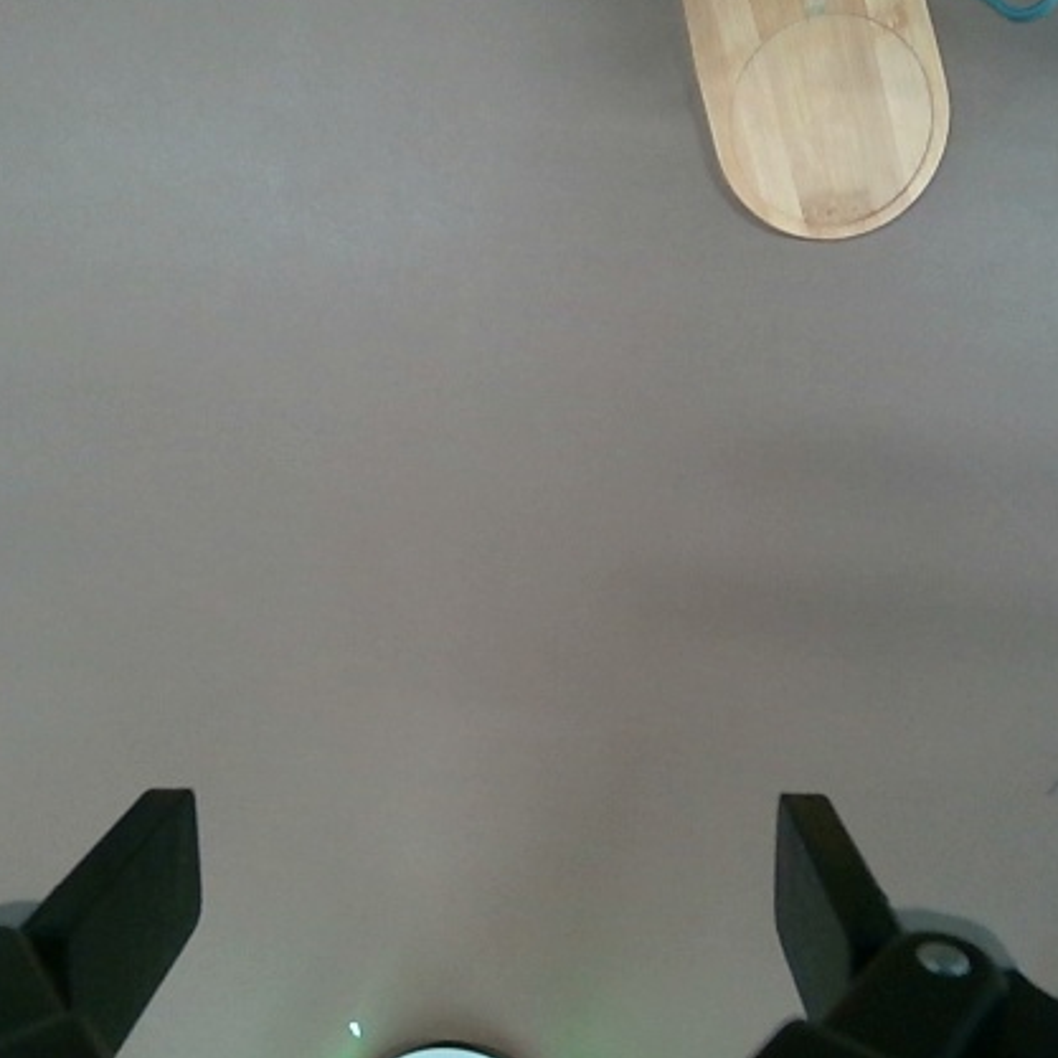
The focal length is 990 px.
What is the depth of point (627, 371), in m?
0.62
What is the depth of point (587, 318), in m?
0.61
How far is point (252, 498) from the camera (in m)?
0.64
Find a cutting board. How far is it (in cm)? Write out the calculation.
Position in the image: (813, 36)
Edges: (695, 71), (928, 19)
Size in the image = sqrt((928 - 695)**2 + (71 - 19)**2) = 239 px
Actual size ~ 13.7 cm
Depth = focal length * actual size / size in the image = 990 * 13.7 / 239 = 56.7 cm
